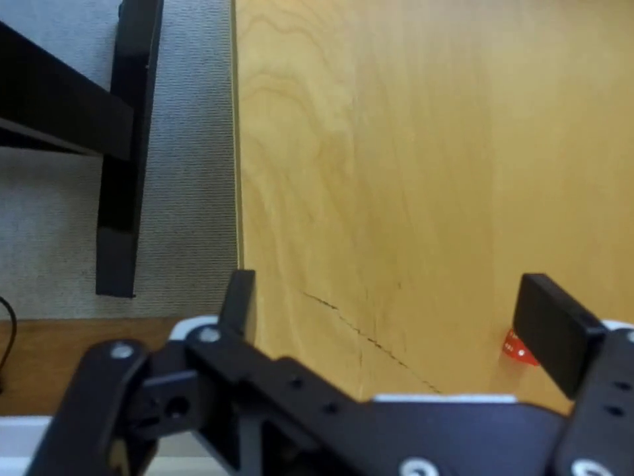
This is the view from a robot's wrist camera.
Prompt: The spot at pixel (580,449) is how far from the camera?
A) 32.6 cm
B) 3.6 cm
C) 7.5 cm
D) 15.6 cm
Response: C)

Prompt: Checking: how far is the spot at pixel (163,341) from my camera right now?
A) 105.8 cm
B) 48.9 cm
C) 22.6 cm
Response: A)

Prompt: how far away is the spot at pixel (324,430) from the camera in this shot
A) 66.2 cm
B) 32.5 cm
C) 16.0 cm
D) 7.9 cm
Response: D)

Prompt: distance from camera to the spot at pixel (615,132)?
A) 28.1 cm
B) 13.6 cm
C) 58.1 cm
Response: A)

